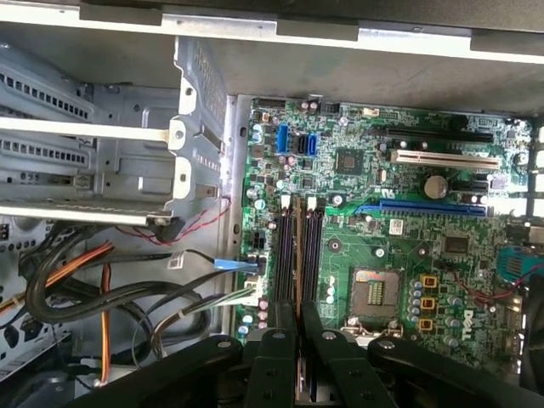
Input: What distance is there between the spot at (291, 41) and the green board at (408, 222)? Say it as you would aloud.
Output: Eight inches.
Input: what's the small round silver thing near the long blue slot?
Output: a coin cell battery
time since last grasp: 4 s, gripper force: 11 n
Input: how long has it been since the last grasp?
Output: 4 seconds
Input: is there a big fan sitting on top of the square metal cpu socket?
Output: no, there's no fan on the socket.
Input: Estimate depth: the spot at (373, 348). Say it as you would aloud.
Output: Four inches.
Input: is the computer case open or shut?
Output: open
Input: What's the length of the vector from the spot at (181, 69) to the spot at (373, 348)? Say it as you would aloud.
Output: Five inches.
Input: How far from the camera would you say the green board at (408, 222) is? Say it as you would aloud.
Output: Eleven inches.
